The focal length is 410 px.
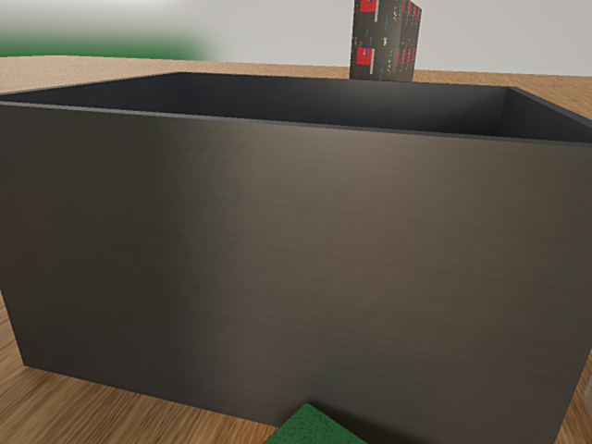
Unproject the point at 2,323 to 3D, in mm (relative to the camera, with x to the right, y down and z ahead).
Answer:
(-287, 99, 406)

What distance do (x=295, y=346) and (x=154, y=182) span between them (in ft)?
0.447

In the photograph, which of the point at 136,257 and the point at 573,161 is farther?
the point at 136,257

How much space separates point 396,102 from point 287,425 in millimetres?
358

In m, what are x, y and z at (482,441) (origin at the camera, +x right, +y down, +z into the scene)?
(0.118, 0.139, 0.262)

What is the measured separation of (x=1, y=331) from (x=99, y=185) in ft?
0.796

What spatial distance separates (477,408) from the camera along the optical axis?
0.829 feet

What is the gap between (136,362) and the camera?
12.45 inches

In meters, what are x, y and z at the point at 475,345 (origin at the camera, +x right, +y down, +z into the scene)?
(0.103, 0.070, 0.236)

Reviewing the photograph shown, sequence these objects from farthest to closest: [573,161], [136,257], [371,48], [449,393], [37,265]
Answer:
[371,48] → [37,265] → [136,257] → [449,393] → [573,161]

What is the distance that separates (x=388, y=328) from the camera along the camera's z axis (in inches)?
9.73

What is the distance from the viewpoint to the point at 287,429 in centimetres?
25.8

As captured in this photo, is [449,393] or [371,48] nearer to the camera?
[449,393]

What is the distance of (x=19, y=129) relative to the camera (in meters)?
0.259

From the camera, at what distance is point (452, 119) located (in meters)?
0.462

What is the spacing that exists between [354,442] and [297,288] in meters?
0.099

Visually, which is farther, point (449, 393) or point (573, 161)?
point (449, 393)

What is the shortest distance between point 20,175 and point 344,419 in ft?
0.892

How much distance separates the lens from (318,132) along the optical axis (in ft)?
0.695

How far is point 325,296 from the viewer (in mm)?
250

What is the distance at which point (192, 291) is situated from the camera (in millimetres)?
275

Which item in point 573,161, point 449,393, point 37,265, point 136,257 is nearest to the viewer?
point 573,161
